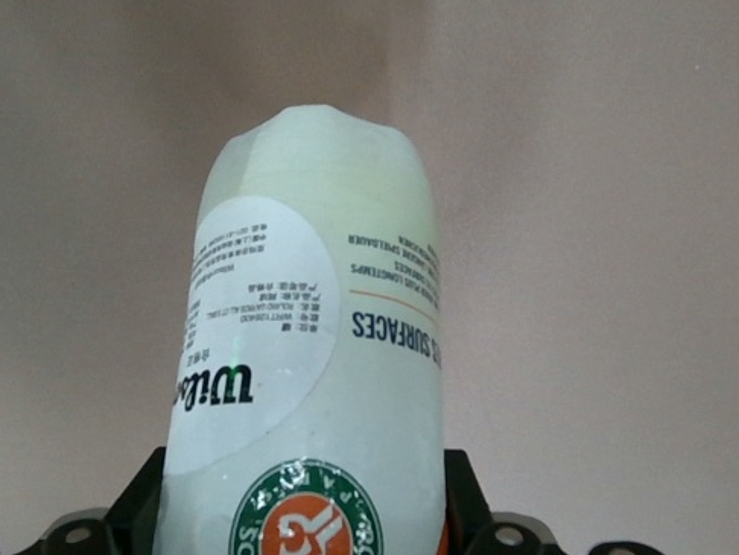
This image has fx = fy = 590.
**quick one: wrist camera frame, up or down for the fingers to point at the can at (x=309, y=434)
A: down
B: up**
B: up

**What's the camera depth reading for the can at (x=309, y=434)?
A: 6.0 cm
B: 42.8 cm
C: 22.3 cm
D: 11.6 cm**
D: 11.6 cm

